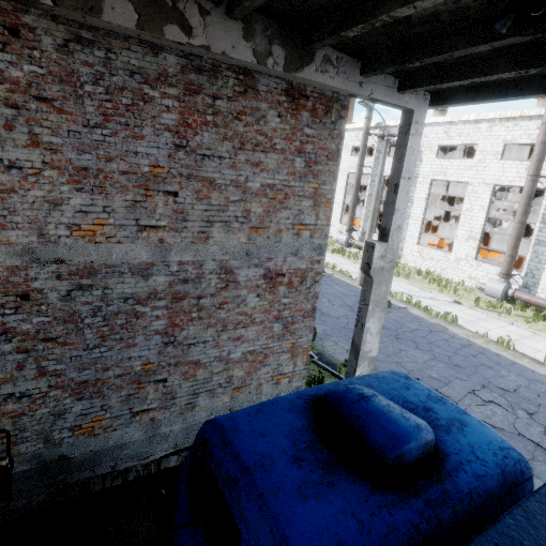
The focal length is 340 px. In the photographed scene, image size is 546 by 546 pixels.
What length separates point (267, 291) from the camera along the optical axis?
7154 millimetres

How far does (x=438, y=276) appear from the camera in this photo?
2385 cm

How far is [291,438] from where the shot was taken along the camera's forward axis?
328 centimetres

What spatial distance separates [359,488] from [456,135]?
27.2 meters

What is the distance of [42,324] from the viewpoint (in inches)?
202

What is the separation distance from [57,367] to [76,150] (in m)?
3.42

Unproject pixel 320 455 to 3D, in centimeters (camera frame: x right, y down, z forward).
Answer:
(41, 158, 313)

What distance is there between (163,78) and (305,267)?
4.48 metres

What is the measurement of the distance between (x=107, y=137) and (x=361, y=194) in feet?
175

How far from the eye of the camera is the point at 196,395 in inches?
277

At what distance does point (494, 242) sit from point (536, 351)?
2423 cm

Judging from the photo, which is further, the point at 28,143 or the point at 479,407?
the point at 479,407

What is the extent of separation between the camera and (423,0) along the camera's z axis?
3423mm

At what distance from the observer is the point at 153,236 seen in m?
5.58

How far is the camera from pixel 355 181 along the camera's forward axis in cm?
3085

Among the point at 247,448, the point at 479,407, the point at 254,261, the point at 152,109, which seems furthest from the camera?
the point at 479,407

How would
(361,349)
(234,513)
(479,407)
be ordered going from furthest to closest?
(479,407), (361,349), (234,513)

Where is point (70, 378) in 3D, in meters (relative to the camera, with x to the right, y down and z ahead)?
(-3.34, 1.72, 5.60)

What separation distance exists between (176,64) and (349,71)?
2886mm

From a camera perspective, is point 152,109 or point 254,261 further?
point 254,261

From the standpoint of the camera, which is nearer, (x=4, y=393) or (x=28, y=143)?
(x=28, y=143)

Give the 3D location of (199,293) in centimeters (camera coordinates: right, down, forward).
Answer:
(-137, 37, 636)

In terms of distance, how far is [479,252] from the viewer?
78.4 feet
